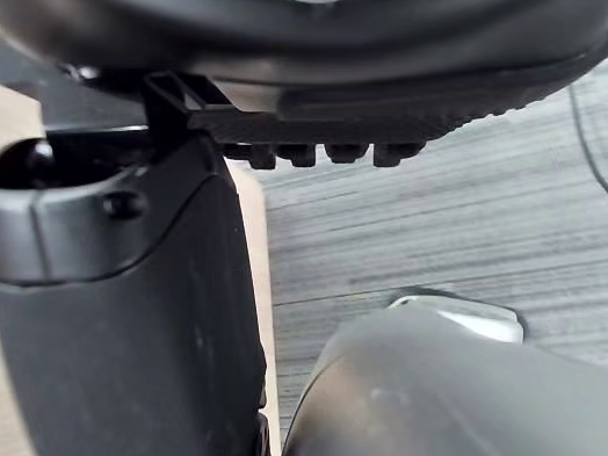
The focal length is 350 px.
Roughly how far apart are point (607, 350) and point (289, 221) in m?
0.500

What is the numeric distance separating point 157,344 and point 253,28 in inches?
1.70

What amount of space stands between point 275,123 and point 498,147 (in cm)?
58.9

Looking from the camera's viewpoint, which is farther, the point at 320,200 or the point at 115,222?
the point at 320,200

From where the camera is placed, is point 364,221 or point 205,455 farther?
point 364,221

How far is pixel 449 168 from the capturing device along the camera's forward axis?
0.579 meters

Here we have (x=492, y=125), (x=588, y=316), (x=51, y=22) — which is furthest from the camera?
(x=492, y=125)

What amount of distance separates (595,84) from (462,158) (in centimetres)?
21.3

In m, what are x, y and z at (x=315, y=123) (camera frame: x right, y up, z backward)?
(0.002, 0.022, -0.073)

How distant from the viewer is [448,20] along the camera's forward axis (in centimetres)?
4.5

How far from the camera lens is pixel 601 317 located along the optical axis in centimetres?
48.1

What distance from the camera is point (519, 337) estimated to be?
1.619ft

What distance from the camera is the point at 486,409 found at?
57 millimetres

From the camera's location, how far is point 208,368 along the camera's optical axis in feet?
0.179

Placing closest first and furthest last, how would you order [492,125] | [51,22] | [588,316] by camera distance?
[51,22] → [588,316] → [492,125]

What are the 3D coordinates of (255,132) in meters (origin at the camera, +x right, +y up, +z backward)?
(-0.010, 0.020, -0.074)

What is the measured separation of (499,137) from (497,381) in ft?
1.941

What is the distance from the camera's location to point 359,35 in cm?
4.5

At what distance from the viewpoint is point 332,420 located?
7.5 centimetres

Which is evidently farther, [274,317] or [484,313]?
[274,317]

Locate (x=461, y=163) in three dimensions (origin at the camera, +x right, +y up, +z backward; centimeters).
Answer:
(25.3, 10.4, -57.5)

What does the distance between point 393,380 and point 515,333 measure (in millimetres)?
519

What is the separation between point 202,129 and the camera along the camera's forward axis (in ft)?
0.194
